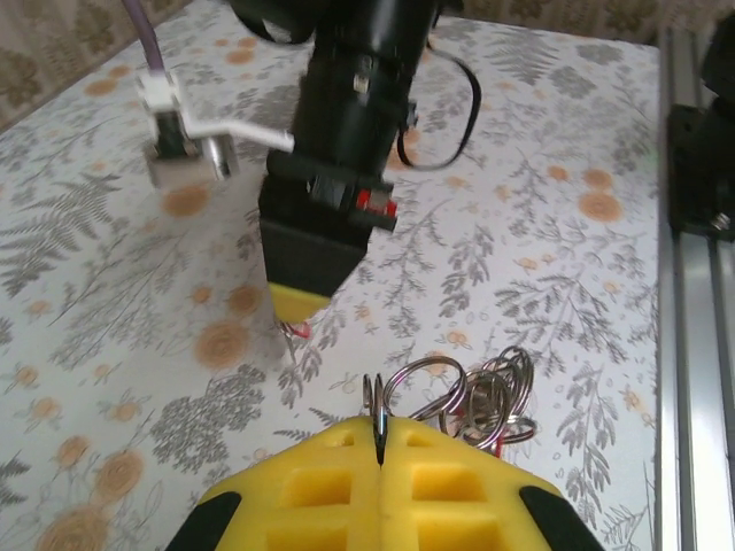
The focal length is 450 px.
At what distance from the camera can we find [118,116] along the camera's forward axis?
52.9cm

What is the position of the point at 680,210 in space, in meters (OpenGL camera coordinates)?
(0.282, 0.060, -0.404)

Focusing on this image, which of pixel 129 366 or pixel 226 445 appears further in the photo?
pixel 129 366

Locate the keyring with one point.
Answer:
(465, 396)

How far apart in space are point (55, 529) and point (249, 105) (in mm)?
452

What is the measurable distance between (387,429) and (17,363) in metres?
0.371

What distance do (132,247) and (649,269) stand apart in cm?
45.4

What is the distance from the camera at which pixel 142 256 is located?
0.396 m

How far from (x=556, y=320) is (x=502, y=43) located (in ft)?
1.479

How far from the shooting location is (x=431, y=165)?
46.2 centimetres

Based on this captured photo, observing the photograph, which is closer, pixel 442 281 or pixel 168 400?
pixel 168 400

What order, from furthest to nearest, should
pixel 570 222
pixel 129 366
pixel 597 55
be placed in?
1. pixel 597 55
2. pixel 570 222
3. pixel 129 366

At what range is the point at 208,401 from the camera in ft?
1.031

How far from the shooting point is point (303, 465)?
71 millimetres

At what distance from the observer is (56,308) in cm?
36.4

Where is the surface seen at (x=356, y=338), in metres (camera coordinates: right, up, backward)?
(-0.011, -0.047, -0.342)

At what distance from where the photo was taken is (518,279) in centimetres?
37.3

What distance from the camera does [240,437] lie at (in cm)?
29.8
